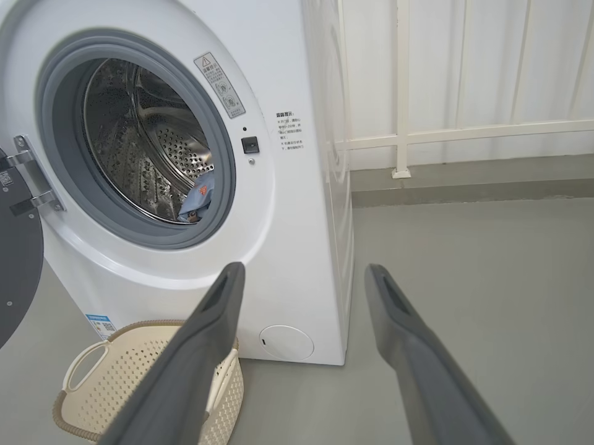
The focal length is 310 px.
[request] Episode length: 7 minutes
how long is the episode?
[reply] The episode is 7 minutes long.
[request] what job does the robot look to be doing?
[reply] It looks like it's handling laundry, either loading or unloading a machine.
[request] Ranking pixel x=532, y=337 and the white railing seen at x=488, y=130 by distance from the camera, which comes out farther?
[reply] the white railing seen at x=488, y=130
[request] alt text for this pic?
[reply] A gripper in front of an open white front-loading washing machine with a cream basket on the floor.
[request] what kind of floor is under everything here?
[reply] Plain smooth grey floor
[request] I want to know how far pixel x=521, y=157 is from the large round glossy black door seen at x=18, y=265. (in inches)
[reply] 54.9 inches
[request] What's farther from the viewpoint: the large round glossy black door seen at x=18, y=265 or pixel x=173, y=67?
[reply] the large round glossy black door seen at x=18, y=265
